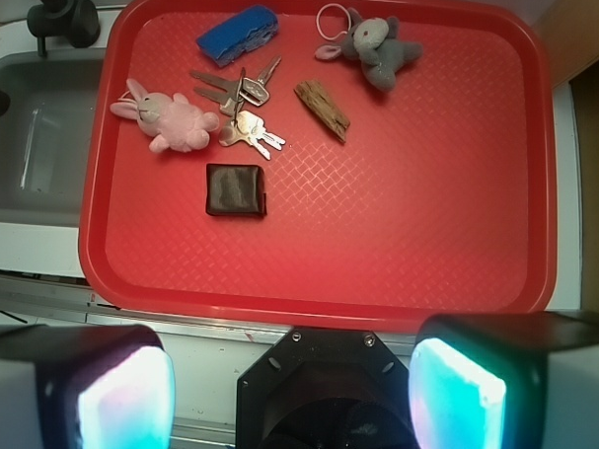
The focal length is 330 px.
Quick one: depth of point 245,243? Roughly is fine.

It's 28 centimetres away.

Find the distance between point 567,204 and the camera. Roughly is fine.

I'd say 30 centimetres.

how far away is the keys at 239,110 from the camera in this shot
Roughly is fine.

29 centimetres or so.

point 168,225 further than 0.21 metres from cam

yes

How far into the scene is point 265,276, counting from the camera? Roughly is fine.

28 centimetres from the camera.

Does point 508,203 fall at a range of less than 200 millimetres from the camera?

no

